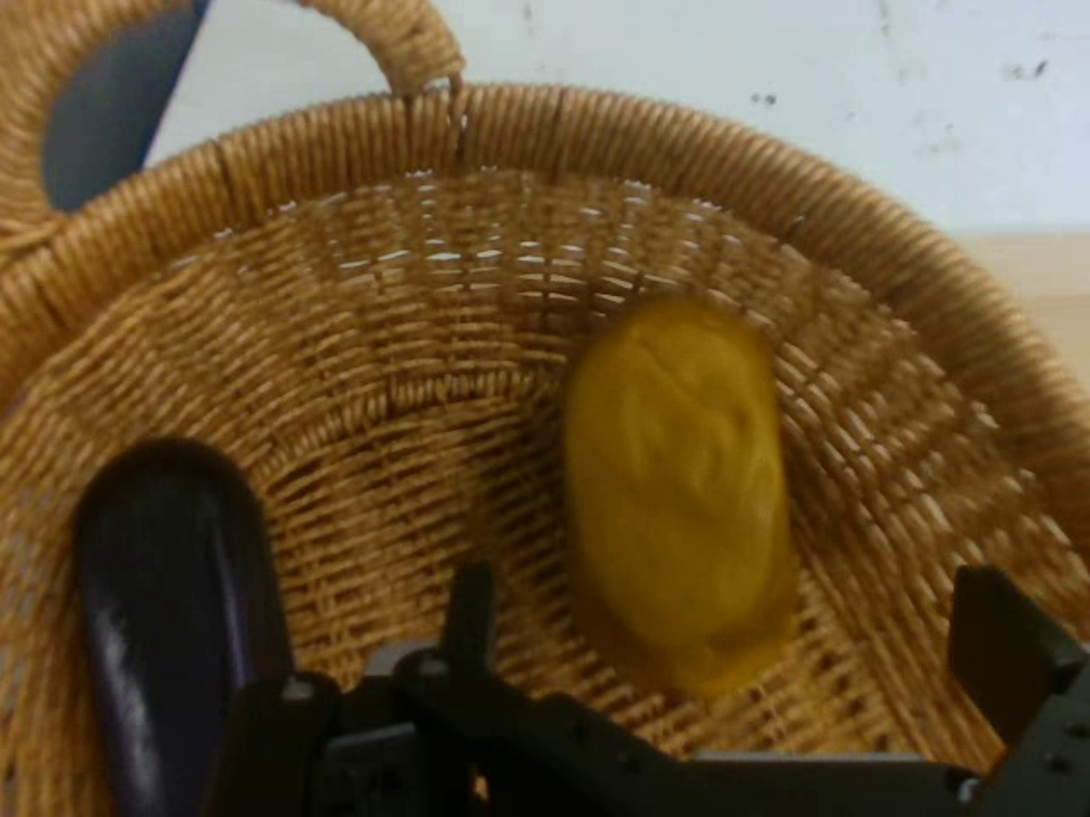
Between the dark purple eggplant at (183, 613) and the dull yellow-orange potato at (683, 557), which has the smaller pixel column number, counting from the image's left edge: the dull yellow-orange potato at (683, 557) or the dark purple eggplant at (183, 613)? Answer: the dark purple eggplant
Were the wrist camera rolled upside down about its lens axis, would the dark purple eggplant at (183, 613) show up to the left or right of the dull yellow-orange potato at (683, 557)? Answer: right
